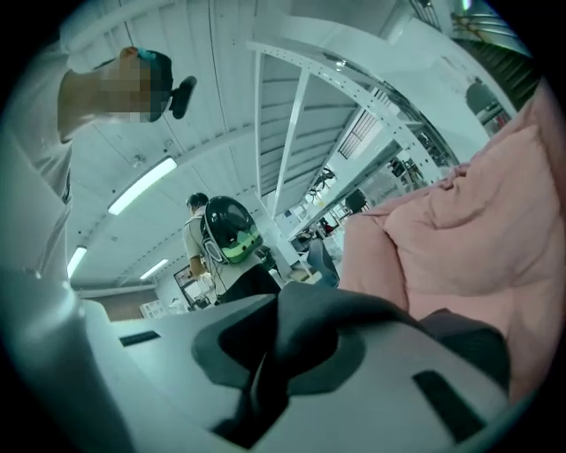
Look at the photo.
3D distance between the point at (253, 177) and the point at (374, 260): 3.50 m
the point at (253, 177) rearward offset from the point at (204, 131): 1.80 m
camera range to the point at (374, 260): 0.28 m
